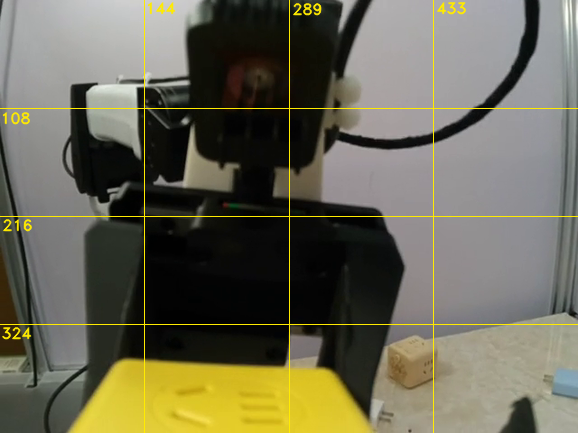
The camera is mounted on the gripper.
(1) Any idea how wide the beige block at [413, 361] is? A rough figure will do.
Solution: 8 cm
